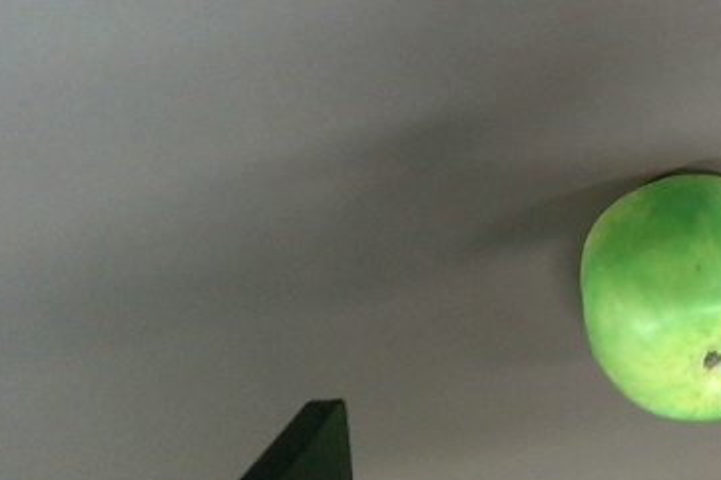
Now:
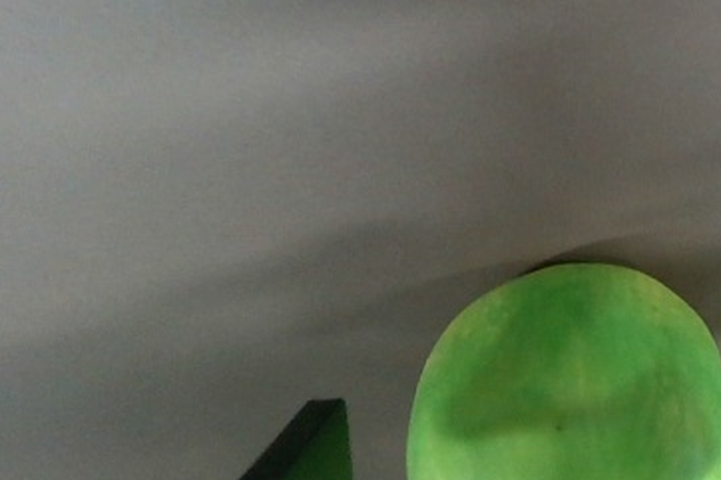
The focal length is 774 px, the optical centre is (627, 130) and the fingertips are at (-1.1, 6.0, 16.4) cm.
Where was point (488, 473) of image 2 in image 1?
[652, 296]
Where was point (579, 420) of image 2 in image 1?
[711, 263]
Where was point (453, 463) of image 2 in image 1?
[626, 293]
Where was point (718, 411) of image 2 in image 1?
out of view
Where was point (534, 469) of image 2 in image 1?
[683, 292]
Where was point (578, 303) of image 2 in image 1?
[698, 196]
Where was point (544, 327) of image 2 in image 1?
[679, 210]
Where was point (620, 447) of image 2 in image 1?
out of view
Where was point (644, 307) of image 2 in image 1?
out of view
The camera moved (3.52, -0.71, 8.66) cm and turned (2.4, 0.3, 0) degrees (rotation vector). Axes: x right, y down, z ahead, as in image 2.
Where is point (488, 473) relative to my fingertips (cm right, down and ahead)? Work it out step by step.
Same point in image 1: (652, 296)
Lens distortion: small
Without the rotation = (652, 296) rotated by (-2.4, -0.3, 0) degrees = (648, 330)
Shift in x = 648 - 488 = 160 px
Pixels from centre = 648 - 627 = 21 px
Depth = (focal length × move right - pixels from centre × move ahead) / shift = (774 × 3.52 - 21 × 8.66) / 160 = (2724.48 - 181.86) / 160 = 2542.62 / 160 = 15.9 cm
Right of the camera = (x - centre x) × depth / focal length = (488 - 627) × 15.9 / 774 = -2.9 cm
Down from the camera = (y - centre y) × depth / focal length = (473 - 130) × 15.9 / 774 = 7.0 cm
From the fingertips = (right, down, depth) - fingertips = (-2.9, 7.0, 15.9) - (-1.1, 6.0, 16.4) = (-1.8, 1.0, -0.5) cm
Between the fingers? maybe
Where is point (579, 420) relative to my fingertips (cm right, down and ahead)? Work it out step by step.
Same point in image 1: (711, 263)
Lens distortion: small
Without the rotation = (711, 263) rotated by (-2.4, -0.3, 0) degrees = (708, 297)
Shift in x = 708 - 579 = 129 px
Pixels from centre = 708 - 627 = 81 px
Depth = (focal length × move right - pixels from centre × move ahead) / shift = (774 × 3.52 - 81 × 8.66) / 129 = (2724.48 - 701.46) / 129 = 2023.02 / 129 = 15.7 cm
Right of the camera = (x - centre x) × depth / focal length = (579 - 627) × 15.7 / 774 = -1.0 cm
Down from the camera = (y - centre y) × depth / focal length = (420 - 130) × 15.7 / 774 = 5.9 cm
From the fingertips = (right, down, depth) - fingertips = (-1.0, 5.9, 15.7) - (-1.1, 6.0, 16.4) = (0.1, -0.1, -0.7) cm
Between the fingers? yes
